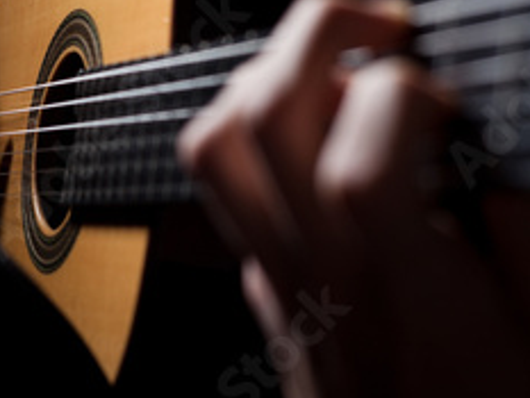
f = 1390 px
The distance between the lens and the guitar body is 752 mm.
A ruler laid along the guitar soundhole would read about 153 mm.
